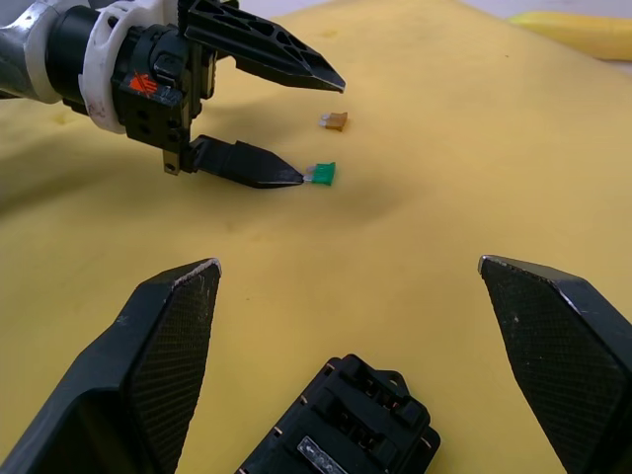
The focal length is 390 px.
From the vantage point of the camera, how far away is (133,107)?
0.19 meters

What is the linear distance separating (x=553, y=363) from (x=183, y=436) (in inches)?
2.91

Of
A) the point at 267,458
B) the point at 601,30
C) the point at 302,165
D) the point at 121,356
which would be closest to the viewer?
the point at 121,356

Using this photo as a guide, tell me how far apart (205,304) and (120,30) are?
0.16 meters

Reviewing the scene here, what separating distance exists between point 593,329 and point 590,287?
12 millimetres

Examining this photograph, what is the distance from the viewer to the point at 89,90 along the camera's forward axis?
18.7 cm

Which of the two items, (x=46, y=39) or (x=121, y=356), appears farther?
(x=46, y=39)

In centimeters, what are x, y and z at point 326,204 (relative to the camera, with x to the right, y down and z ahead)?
(0.8, -1.8, 23.7)

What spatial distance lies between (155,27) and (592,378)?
0.22 meters

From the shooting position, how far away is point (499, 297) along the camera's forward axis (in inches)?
3.79

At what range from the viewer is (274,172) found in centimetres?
24.6

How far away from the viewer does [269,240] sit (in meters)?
0.22

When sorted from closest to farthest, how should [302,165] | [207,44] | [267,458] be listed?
[267,458] → [207,44] → [302,165]

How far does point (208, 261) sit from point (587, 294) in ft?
0.27

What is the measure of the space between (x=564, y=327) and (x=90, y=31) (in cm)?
22.6

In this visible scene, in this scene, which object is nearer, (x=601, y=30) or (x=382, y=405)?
(x=382, y=405)

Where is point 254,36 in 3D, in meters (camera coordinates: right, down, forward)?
(-0.027, -0.091, 0.178)

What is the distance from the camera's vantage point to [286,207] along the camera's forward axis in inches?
9.24

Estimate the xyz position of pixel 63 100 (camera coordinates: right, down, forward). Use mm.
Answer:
(-139, -74, 214)

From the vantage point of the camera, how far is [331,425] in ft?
0.44

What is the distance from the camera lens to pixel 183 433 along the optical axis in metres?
0.08

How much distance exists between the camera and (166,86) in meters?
0.19

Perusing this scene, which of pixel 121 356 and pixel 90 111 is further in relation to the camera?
pixel 90 111
